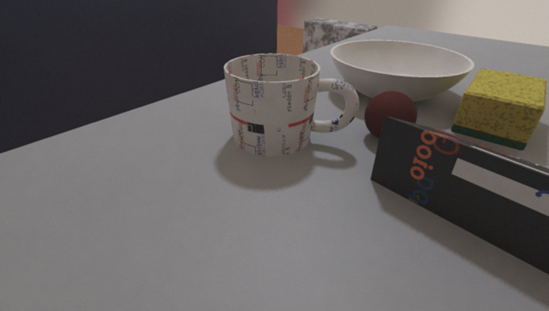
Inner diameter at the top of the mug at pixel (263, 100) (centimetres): 7.1
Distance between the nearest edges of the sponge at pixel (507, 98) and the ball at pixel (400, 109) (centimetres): 4.5
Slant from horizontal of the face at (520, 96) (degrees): 0
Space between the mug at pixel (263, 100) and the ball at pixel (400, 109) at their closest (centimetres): 1.6
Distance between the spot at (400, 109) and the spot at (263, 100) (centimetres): 10.9
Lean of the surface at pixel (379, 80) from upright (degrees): 27
